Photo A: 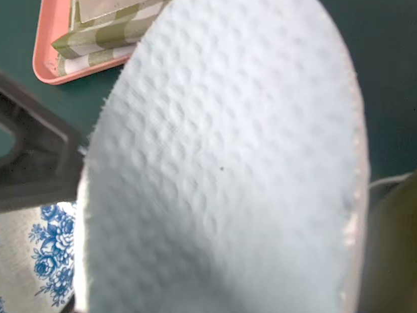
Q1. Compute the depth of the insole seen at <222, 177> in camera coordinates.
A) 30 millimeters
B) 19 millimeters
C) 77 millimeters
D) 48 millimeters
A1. C

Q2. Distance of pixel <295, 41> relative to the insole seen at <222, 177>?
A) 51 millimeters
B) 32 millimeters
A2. B

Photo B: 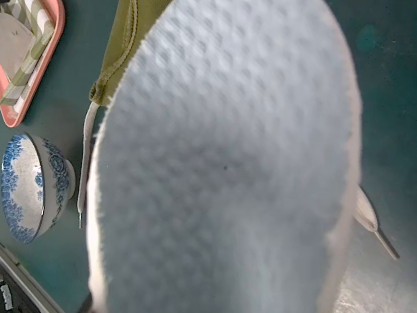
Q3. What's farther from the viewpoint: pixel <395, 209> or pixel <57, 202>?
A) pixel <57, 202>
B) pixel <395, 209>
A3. A

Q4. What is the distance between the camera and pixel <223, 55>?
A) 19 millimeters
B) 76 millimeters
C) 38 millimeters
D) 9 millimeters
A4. B

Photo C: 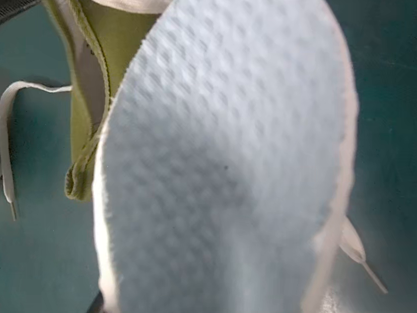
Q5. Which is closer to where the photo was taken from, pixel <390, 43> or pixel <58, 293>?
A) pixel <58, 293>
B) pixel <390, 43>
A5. B

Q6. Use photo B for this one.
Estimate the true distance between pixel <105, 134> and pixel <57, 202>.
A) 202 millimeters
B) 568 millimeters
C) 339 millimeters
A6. C

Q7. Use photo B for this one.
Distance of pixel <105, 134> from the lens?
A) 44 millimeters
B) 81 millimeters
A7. B

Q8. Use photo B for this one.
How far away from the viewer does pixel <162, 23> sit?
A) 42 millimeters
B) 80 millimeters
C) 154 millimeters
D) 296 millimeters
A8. B

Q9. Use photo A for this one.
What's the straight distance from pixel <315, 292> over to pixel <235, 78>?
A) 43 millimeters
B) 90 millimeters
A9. A

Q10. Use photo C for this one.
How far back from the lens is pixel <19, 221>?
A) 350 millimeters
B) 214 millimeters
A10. A

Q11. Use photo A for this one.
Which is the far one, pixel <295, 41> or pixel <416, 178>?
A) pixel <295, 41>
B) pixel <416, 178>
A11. B

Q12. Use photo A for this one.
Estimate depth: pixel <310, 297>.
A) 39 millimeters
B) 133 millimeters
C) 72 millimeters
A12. C

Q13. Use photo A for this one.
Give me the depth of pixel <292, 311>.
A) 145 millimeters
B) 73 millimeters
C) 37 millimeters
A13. B

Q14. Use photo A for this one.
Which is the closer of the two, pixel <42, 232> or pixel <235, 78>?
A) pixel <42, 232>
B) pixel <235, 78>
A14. B

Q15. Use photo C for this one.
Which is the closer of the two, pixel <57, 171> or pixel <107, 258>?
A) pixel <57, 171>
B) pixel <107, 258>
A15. B

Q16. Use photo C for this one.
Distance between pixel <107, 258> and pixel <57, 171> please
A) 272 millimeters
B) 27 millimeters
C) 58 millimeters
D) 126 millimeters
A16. A

